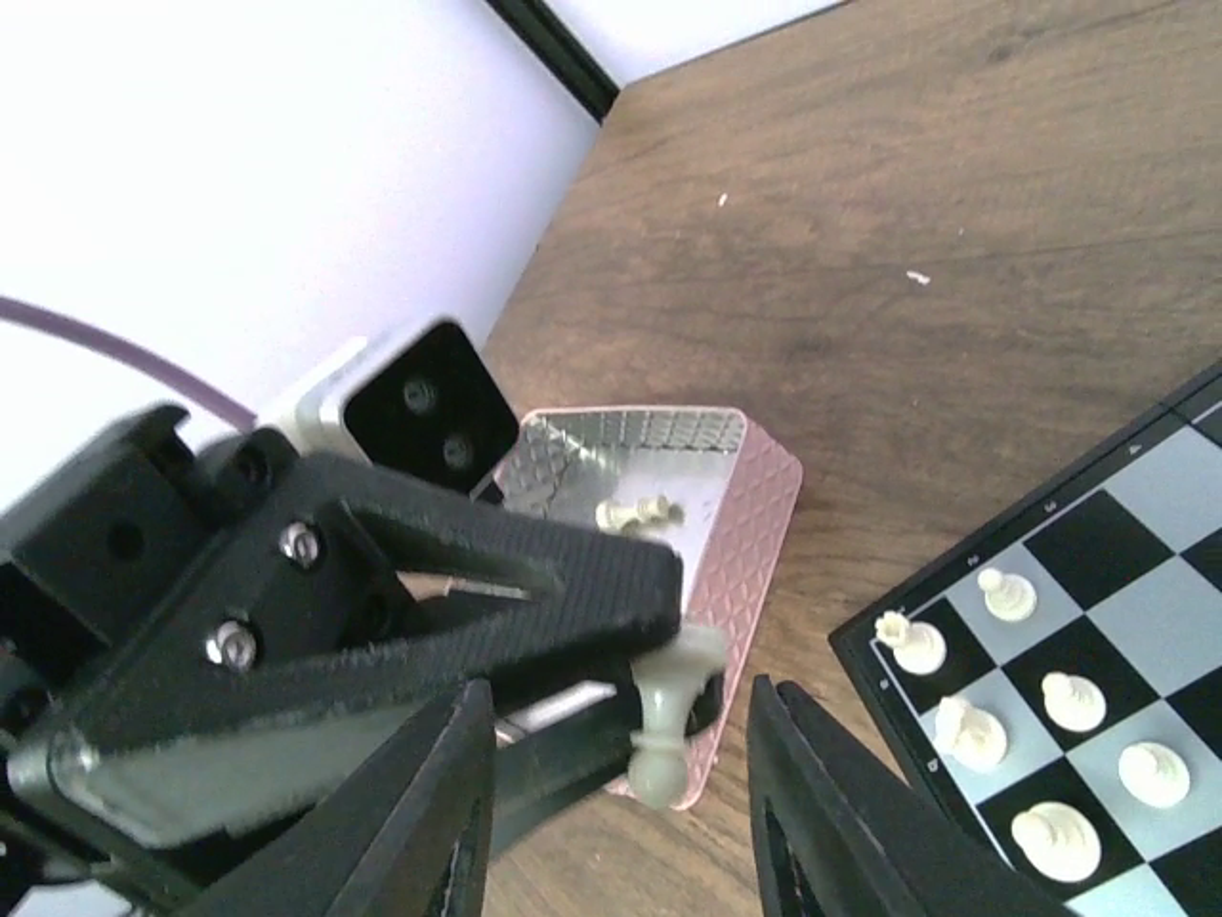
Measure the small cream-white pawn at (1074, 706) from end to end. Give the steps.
Physical size ≈ 1.6 cm
Edge pixels: (1074, 675), (1074, 730)
Size in pixels = 730 - 675 = 55 px
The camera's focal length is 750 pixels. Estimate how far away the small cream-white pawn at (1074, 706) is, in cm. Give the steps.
Distance from the camera = focal length · physical size / size in pixels = 750 · 1.6 / 55 = 21.8 cm
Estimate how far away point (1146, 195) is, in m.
0.30
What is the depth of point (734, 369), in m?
0.42
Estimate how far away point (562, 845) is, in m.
0.35
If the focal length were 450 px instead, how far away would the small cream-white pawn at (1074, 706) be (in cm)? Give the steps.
Distance from the camera = focal length · physical size / size in pixels = 450 · 1.6 / 55 = 13.1 cm
